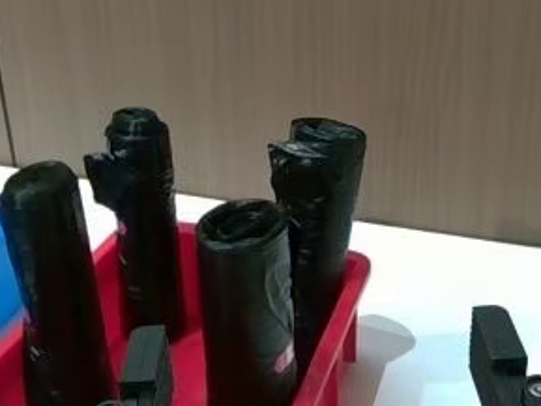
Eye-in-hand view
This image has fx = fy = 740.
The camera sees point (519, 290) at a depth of 0.568 m.
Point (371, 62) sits 0.595 m from the camera.
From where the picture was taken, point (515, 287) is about 0.573 m away.
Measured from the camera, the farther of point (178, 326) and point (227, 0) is point (227, 0).
